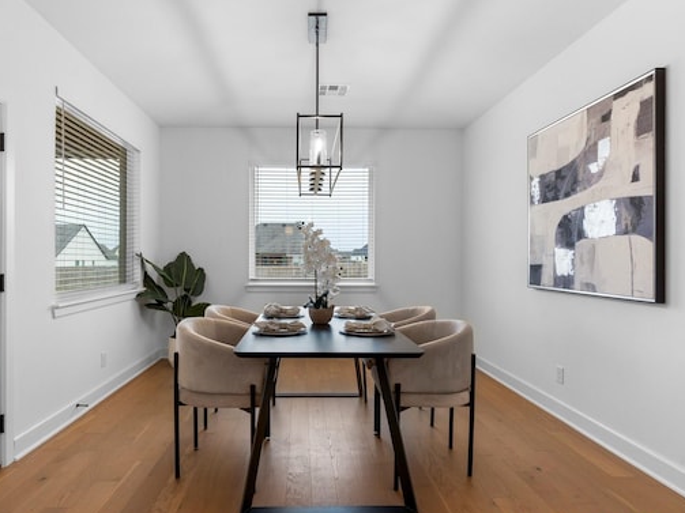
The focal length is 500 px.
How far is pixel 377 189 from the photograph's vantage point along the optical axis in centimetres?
582

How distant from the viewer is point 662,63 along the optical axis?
2725 mm

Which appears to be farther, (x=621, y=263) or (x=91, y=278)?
(x=91, y=278)

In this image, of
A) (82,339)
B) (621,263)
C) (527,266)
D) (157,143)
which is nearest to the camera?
(621,263)

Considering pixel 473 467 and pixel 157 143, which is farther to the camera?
pixel 157 143

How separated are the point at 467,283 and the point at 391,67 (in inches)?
106

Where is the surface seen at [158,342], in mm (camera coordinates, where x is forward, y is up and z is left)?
(5392, -948, 2034)

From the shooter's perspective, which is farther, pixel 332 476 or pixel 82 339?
pixel 82 339

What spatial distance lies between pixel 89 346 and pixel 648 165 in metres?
3.79

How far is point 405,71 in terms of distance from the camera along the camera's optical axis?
399 cm

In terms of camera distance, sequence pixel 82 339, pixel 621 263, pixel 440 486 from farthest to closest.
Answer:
1. pixel 82 339
2. pixel 621 263
3. pixel 440 486

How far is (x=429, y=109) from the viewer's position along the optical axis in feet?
16.6

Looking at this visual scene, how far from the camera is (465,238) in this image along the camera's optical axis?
577 cm

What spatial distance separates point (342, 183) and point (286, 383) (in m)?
2.51

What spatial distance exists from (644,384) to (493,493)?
3.58 ft

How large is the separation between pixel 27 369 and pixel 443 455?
245 centimetres

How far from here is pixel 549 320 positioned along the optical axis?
3.85m

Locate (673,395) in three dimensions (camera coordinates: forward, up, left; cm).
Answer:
(264, -70, -166)

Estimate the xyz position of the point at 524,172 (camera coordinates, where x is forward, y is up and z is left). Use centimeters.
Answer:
(426, 70, -151)

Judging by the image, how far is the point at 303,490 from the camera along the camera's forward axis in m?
2.38

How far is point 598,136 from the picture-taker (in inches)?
125

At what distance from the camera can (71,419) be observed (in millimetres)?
3281

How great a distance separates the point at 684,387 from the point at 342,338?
5.54ft
